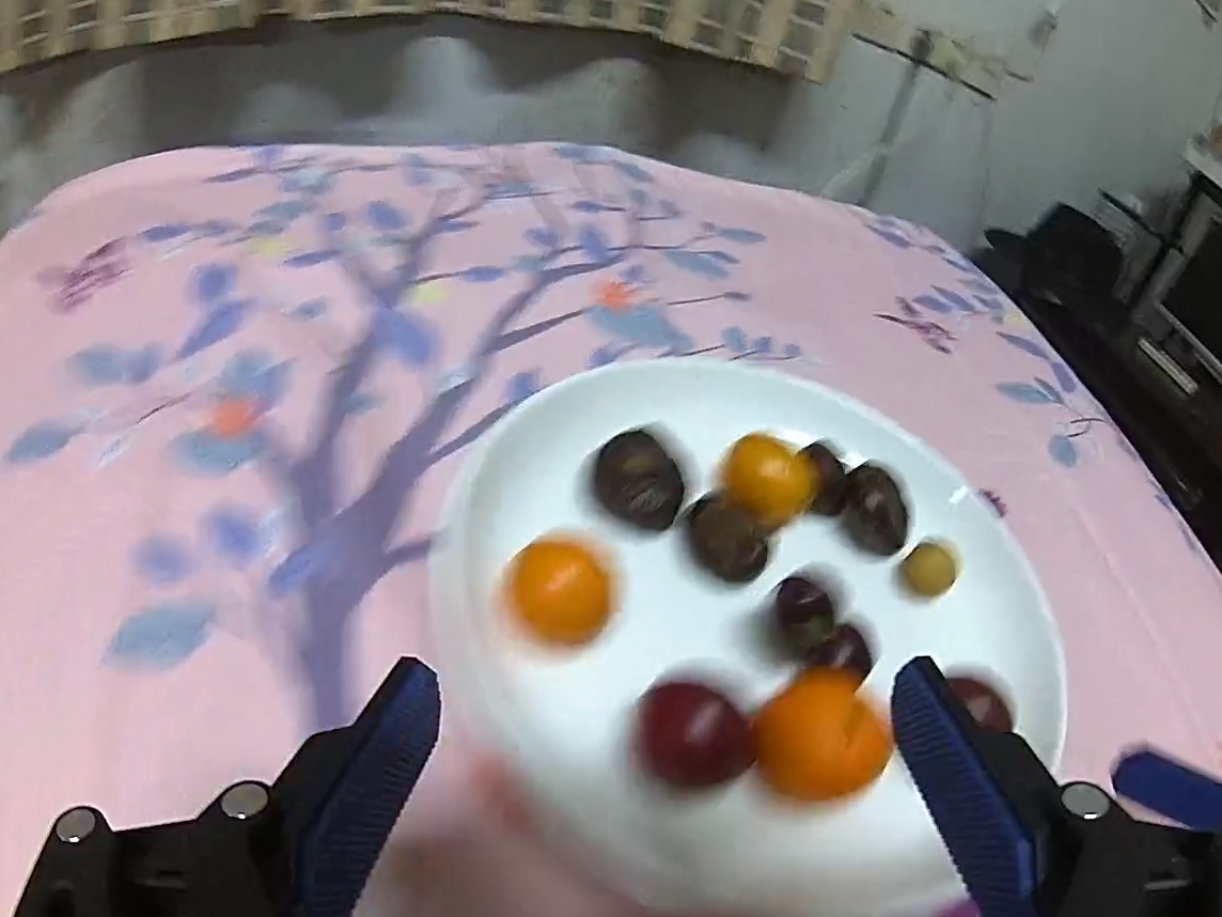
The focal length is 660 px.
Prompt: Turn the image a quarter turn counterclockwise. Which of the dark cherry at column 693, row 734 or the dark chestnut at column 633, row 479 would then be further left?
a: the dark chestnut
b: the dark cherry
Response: a

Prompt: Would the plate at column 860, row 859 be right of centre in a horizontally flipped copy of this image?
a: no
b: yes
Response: a

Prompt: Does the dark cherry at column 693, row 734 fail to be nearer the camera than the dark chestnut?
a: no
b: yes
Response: a

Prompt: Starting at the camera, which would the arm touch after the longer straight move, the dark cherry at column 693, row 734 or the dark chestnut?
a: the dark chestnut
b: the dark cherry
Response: a

